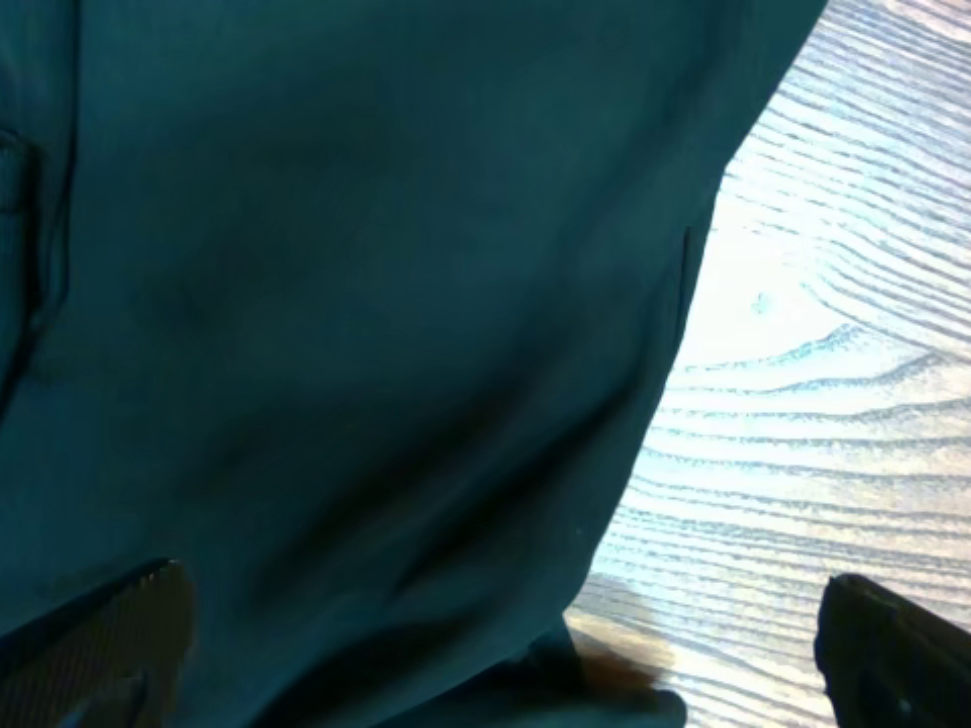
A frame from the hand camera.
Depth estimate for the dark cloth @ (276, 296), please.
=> Its depth is about 19.4cm.
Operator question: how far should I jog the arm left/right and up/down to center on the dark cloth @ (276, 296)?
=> Correction is 6.8cm left and 0.5cm up.
